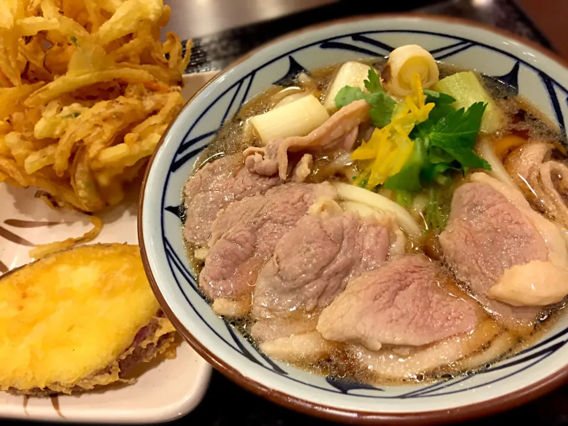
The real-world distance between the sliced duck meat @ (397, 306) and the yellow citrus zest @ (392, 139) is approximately 74 millimeters.
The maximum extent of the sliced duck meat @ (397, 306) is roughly 58 millimeters.
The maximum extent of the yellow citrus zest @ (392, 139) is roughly 48 millimeters.
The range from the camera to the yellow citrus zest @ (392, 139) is 302 millimeters.
